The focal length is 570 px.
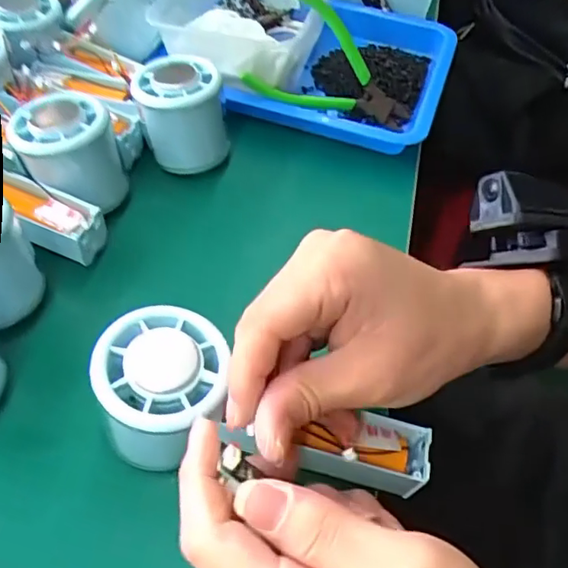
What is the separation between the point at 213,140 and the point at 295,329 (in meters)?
0.217

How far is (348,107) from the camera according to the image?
42.6 cm

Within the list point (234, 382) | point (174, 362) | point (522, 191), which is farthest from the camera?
point (522, 191)

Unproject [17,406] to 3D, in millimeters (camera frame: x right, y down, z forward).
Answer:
(-138, 63, 294)

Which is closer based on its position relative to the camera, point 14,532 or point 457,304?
point 457,304

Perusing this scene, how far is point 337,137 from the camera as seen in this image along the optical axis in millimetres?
423

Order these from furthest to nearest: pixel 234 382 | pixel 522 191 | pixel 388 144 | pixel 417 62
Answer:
pixel 417 62 > pixel 388 144 > pixel 522 191 > pixel 234 382

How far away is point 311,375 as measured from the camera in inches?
8.76

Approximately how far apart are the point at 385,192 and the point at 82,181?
214 millimetres

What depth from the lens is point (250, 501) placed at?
19.3 cm

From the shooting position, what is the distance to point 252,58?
40.9cm

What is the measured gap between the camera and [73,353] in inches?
13.06

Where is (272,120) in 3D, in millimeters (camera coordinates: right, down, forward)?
(-8, -122, 425)

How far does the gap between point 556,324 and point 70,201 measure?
27.2 centimetres

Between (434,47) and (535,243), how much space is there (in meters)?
0.297

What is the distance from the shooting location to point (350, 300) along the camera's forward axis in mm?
213

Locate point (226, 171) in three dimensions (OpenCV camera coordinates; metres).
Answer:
(-0.042, -0.082, 0.413)

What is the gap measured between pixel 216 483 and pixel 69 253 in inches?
7.63

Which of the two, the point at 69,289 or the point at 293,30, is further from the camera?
the point at 293,30

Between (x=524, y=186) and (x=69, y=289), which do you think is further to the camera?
(x=69, y=289)

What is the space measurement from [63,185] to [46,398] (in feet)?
0.407

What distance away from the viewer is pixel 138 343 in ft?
0.799

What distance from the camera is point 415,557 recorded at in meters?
0.180
